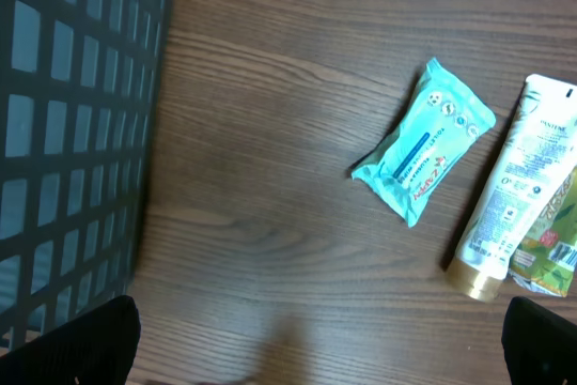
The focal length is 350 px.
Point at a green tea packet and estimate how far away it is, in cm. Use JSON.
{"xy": [545, 258], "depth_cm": 30.3}
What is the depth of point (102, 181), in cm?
22.9
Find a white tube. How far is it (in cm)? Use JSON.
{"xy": [564, 112], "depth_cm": 30.8}
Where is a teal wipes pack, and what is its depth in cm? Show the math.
Location: (403, 170)
Opposite edges: (380, 195), (466, 87)
Size in pixels = √((466 - 380)² + (195 - 87)²) = 138 px
Real size ≈ 12.3 cm
Distance = focal length · real size / size in pixels = 350 · 12.3 / 138 = 31.2 cm
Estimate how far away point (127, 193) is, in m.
0.277
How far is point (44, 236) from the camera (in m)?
0.178
